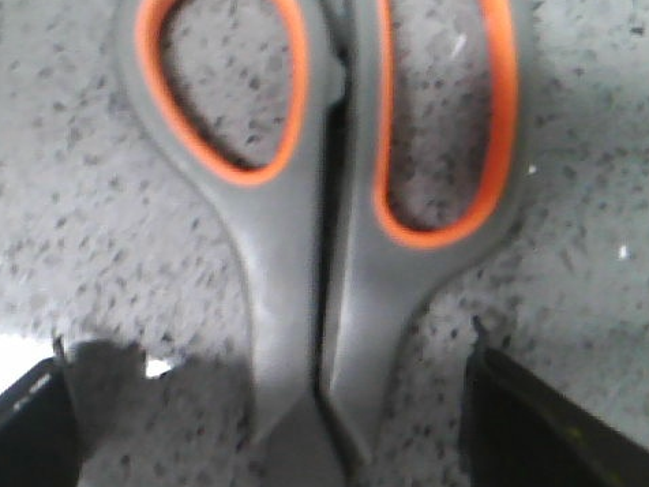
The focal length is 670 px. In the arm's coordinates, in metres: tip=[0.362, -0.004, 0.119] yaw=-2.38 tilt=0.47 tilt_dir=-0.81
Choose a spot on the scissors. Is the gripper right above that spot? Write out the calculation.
Scissors: pixel (336, 298)
Going straight down, the gripper lands at: (280, 403)
Error right in the picture ≈ 0.010 m
Error up in the picture ≈ 0.018 m
Picture right, in the arm's axes = (cos(yaw), sin(yaw)) = (cos(-2.38), sin(-2.38)) = (-0.724, -0.690)
Picture up, in the arm's axes = (-sin(yaw), cos(yaw)) = (0.690, -0.724)
Move = error right × picture right + error up × picture up = 0.010 × (-0.724, -0.690) + 0.018 × (0.690, -0.724) = (0.005, -0.020) m
Target = tip + move = (0.362, -0.004) + (0.005, -0.020) = (0.367, -0.024) m
Distance to move = √(0.005² + (-0.020)²) = 0.021 m
Lined up (within 0.02 m)? 0.021 ≥ 0.02, so no
